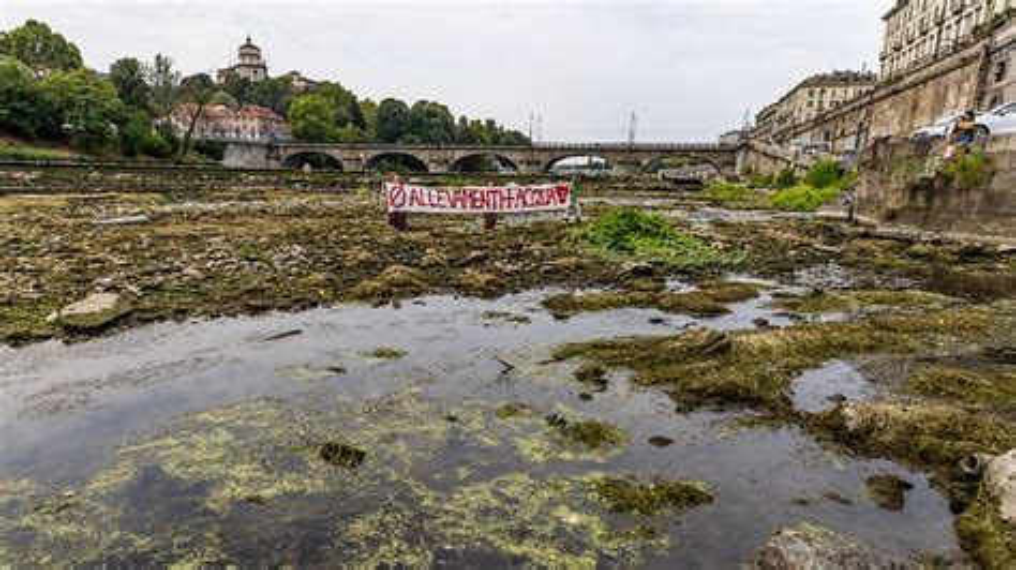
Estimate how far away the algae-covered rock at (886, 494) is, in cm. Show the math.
Edges: (865, 480), (904, 500)
Actual size ≈ 33.1 cm
Size in the image = sqrt((904 - 865)^2 + (500 - 480)^2) = 44 px
Focal length ≈ 650 px
Depth = focal length * actual size / size in the image = 650 * 33.1 / 44 = 489.0 cm
